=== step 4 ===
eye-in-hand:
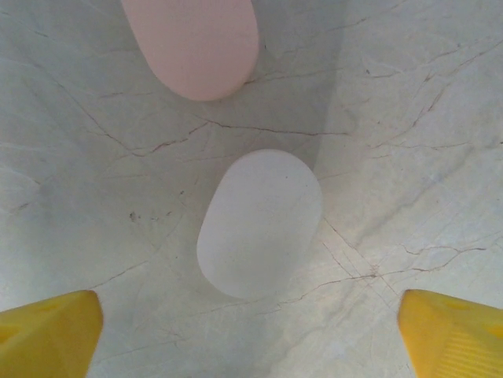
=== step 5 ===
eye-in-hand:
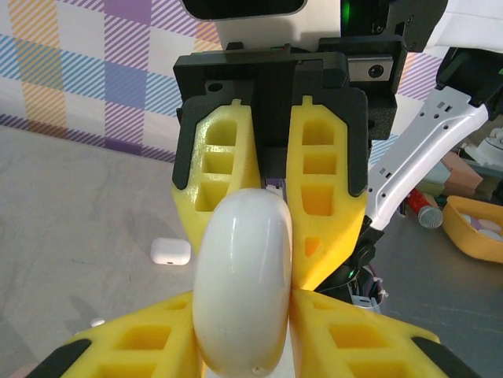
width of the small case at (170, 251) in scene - 3.9 centimetres
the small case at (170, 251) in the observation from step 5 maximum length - 5.9 centimetres
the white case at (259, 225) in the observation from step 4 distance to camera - 12.9 centimetres
